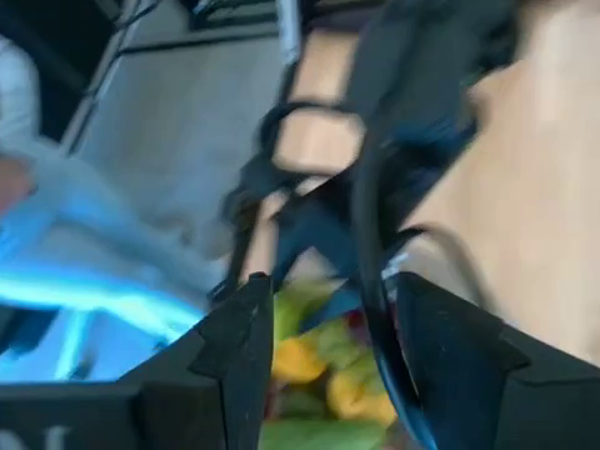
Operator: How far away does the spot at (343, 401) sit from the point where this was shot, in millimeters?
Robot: Approx. 389 mm.
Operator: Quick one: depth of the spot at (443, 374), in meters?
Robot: Approx. 0.082 m.
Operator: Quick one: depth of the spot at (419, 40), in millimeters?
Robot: Approx. 199 mm.
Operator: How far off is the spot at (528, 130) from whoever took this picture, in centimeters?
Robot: Approx. 54.5 cm.
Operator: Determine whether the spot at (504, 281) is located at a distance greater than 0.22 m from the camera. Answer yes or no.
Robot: Yes.
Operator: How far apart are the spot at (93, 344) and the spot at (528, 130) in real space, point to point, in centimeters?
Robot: Approx. 151.5 cm.
